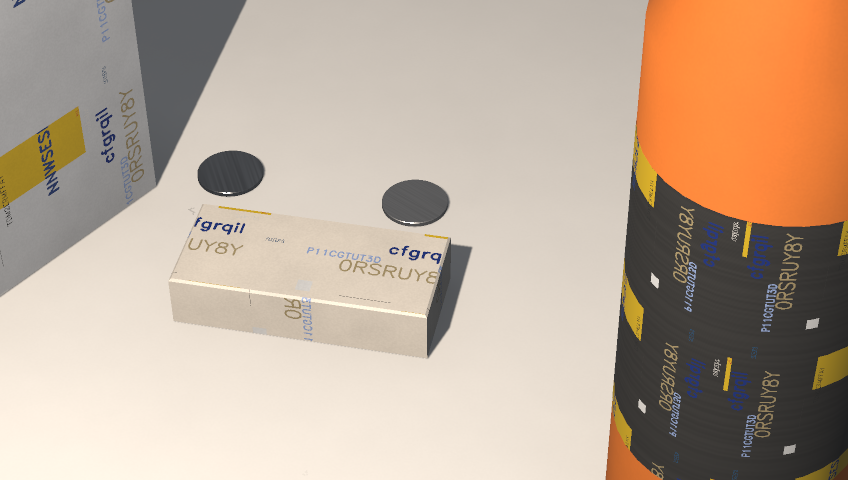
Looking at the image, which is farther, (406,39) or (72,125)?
(406,39)

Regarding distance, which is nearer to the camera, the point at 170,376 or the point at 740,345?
the point at 740,345

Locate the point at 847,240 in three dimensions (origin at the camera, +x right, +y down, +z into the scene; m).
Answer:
(0.109, 0.000, 0.497)

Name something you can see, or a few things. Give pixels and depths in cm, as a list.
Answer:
- coin [230, 173]: 73.5 cm

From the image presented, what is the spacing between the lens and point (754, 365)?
0.525 metres

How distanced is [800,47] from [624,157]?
283 millimetres

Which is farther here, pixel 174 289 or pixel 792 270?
pixel 174 289

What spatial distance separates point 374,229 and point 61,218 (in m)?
0.114

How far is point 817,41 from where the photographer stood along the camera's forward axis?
460 mm

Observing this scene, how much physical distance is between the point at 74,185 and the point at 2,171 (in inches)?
1.52

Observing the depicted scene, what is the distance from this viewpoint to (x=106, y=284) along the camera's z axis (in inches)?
27.30

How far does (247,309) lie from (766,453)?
7.90 inches

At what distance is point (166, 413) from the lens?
2.123 feet

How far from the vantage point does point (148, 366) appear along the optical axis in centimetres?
66.3

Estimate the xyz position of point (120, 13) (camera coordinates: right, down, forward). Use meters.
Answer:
(-0.106, -0.079, 0.672)

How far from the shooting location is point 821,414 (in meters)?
0.544

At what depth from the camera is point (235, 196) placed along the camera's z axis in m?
0.728

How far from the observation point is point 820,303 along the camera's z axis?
51.1 centimetres
